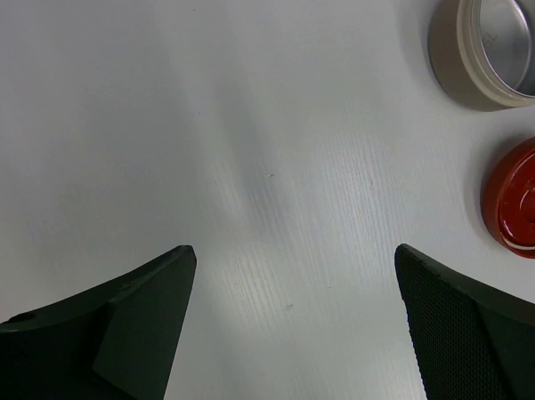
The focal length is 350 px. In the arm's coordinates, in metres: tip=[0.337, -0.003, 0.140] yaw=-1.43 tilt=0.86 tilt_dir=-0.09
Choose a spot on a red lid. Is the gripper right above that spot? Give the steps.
Red lid: at (530, 196)
Where the gripper would land: (253, 229)
Offset right in the picture ≈ 0.254 m
Offset up in the picture ≈ 0.026 m
Picture right, in the arm's axes = (cos(yaw), sin(yaw)) = (cos(-1.43), sin(-1.43)) = (0.140, -0.990)
Picture up, in the arm's axes = (-sin(yaw), cos(yaw)) = (0.990, 0.140)
Move = offset right · picture right + offset up · picture up = 0.254 · (0.140, -0.990) + 0.026 · (0.990, 0.140) = (0.061, -0.248) m
New position = tip + move = (0.337, -0.003) + (0.061, -0.248) = (0.398, -0.251) m
Distance to move = √(0.061² + (-0.248)²) = 0.255 m
Lined up (within 0.02 m)? 0.255 ≥ 0.02, so no
